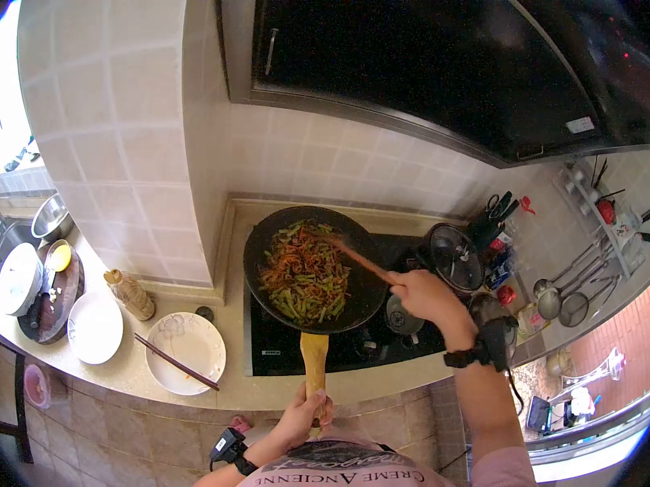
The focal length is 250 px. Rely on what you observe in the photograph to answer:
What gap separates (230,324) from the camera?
55.2 cm

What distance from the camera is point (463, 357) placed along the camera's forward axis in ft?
0.875

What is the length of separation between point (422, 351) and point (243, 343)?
477 mm

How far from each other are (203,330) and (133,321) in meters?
0.195

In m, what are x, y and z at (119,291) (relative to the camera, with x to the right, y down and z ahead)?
(-0.405, 0.099, 0.366)

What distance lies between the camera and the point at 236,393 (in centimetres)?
45.4

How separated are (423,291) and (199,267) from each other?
1.344 feet

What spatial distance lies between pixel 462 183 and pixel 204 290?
2.934 feet

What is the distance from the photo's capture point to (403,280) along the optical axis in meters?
0.361

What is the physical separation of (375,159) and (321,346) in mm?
538

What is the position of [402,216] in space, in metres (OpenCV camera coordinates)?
(0.283, -0.099, 0.879)

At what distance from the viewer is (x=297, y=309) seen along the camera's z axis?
51.2cm

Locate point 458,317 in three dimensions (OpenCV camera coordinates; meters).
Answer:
(0.182, 0.102, 0.296)

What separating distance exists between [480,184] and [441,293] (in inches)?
27.36

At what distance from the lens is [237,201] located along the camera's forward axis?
2.333 feet

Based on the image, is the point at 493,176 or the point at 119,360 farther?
the point at 493,176

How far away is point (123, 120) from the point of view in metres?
0.190

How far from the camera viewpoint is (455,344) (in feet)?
0.928

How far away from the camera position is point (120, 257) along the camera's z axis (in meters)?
0.411
